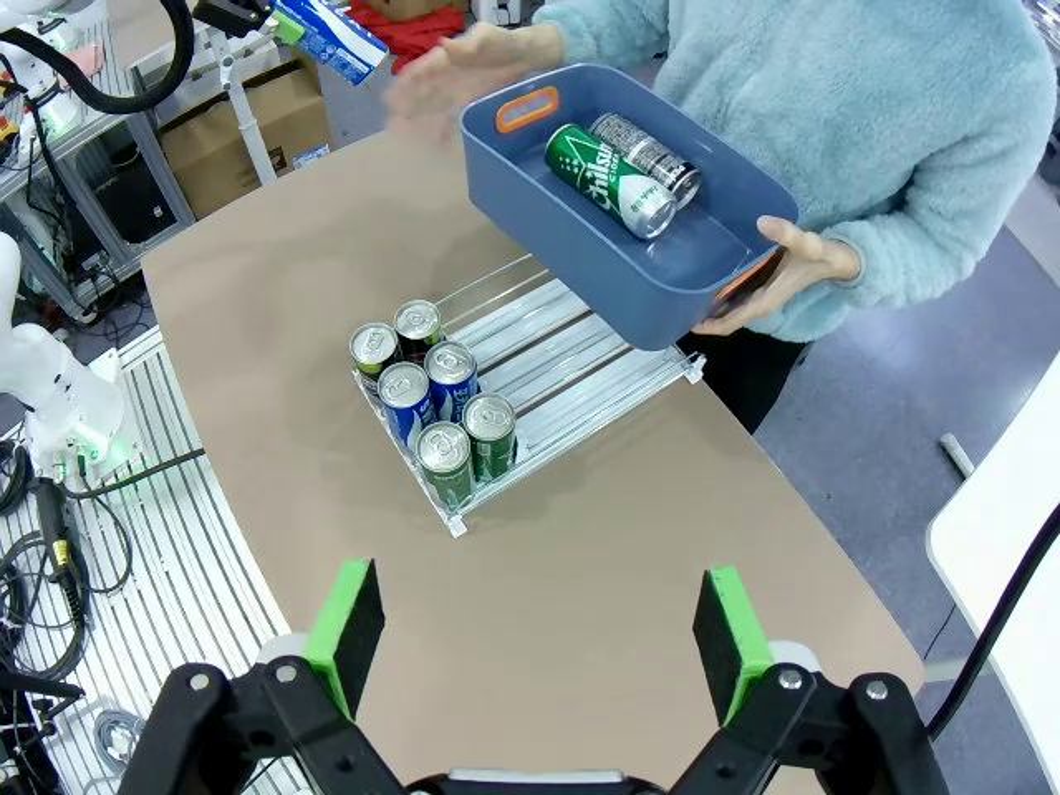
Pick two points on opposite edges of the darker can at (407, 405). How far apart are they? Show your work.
Physical span ≈ 4.4 cm
Opposite edges: (387, 409), (431, 401)
Apparent span = √((431 − 387)² + (409 − 401)²) = 45 px
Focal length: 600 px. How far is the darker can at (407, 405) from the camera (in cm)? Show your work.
Depth = focal length × physical span / apparent span = 600 × 4.4 / 45 = 58.7 cm
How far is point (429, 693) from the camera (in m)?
0.587
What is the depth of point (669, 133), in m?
0.535
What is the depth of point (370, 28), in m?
2.491
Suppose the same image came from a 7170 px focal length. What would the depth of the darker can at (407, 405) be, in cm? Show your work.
Depth = focal length × physical span / apparent span = 7170 × 4.4 / 45 = 701.1 cm
